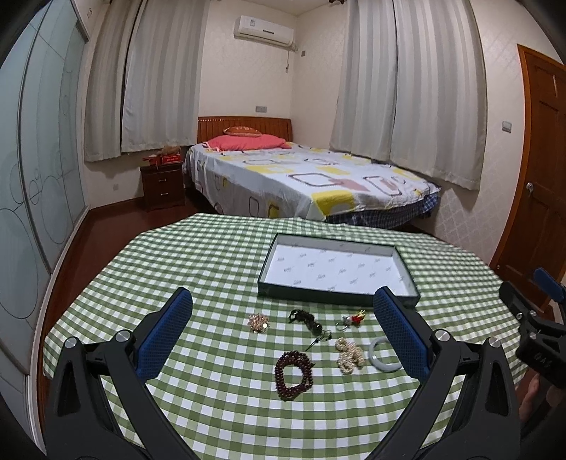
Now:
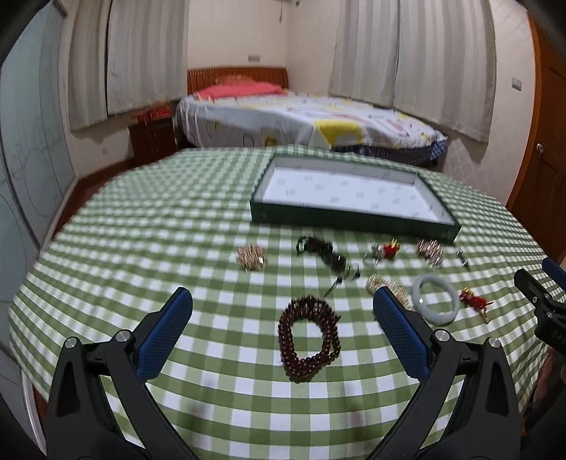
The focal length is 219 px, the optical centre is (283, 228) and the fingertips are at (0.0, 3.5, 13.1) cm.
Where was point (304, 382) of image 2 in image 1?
[289, 401]
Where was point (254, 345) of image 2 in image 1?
[259, 379]
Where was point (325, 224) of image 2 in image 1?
[311, 299]
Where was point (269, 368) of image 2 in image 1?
[268, 392]
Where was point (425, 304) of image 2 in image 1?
[377, 358]
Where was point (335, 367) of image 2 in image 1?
[309, 394]
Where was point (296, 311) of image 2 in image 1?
[286, 359]
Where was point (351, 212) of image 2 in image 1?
[331, 291]
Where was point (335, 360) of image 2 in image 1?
[309, 389]
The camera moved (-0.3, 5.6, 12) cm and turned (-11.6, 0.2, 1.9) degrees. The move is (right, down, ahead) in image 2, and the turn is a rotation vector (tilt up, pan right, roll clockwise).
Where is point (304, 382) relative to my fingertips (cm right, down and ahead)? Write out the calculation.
Match in image 1: (289, 401)
Lens distortion: too large to triangulate
Depth by eye ≈ 14.1 cm
Right of the camera ≈ 1.7 cm
Down from the camera ≈ 12.2 cm
From the fingertips = (right, down, depth) - fingertips = (1.7, 12.2, 14.1) - (0.0, 3.5, 13.1) = (1.7, 8.7, 1.0) cm
Between the fingers? no
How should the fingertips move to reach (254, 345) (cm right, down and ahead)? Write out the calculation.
Match in image 1: (259, 379)
Lens distortion: too large to triangulate
Depth by eye ≈ 16.6 cm
Right of the camera ≈ -2.5 cm
Down from the camera ≈ 10.0 cm
From the fingertips = (right, down, depth) - fingertips = (-2.5, 10.0, 16.6) - (0.0, 3.5, 13.1) = (-2.5, 6.5, 3.5) cm
Between the fingers? no
